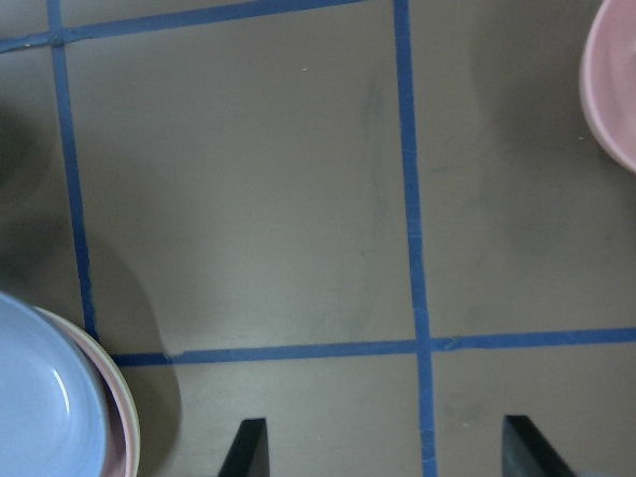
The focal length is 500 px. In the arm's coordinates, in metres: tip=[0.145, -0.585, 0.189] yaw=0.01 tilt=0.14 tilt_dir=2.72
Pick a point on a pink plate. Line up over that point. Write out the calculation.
Pink plate: pixel (635, 70)
Spot straight below the gripper: (399, 331)
Gap right in the picture ≈ 0.149 m
Gap up in the picture ≈ 0.166 m
Picture right, in the arm's axes = (cos(yaw), sin(yaw)) = (cos(0.01), sin(0.01)) = (1.000, 0.010)
Picture up, in the arm's axes = (-sin(yaw), cos(yaw)) = (-0.010, 1.000)
Move = gap right × picture right + gap up × picture up = 0.149 × (1.000, 0.010) + 0.166 × (-0.010, 1.000) = (0.147, 0.167) m
New position = tip + move = (0.145, -0.585) + (0.147, 0.167) = (0.292, -0.418) m
Distance to move = √(0.147² + 0.167²) = 0.222 m
Lined up already (within 0.02 m)? 0.222 ≥ 0.02, so no
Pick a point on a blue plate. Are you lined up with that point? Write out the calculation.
Blue plate: pixel (54, 414)
Spot straight below the gripper: (399, 331)
Gap right in the picture ≈ -0.266 m
Gap up in the picture ≈ -0.065 m
Picture right, in the arm's axes = (cos(yaw), sin(yaw)) = (cos(0.01), sin(0.01)) = (1.000, 0.010)
Picture up, in the arm's axes = (-sin(yaw), cos(yaw)) = (-0.010, 1.000)
Move = gap right × picture right + gap up × picture up = -0.266 × (1.000, 0.010) + (-0.065) × (-0.010, 1.000) = (-0.265, -0.068) m
New position = tip + move = (0.145, -0.585) + (-0.265, -0.068) = (-0.120, -0.653) m
Distance to move = √((-0.265)² + (-0.068)²) = 0.274 m
Lined up (within 0.02 m)? 0.274 ≥ 0.02, so no
